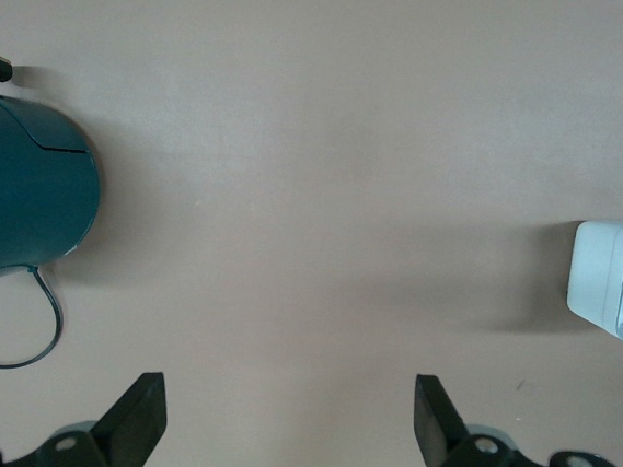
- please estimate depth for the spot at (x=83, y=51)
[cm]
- 59.0 centimetres
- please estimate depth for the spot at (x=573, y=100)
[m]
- 0.599 metres
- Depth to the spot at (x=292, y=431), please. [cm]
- 66.6 centimetres
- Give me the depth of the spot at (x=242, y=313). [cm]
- 64.0 centimetres
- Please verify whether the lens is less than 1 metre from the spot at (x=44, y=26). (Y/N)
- Y
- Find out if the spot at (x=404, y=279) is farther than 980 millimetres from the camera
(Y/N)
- N
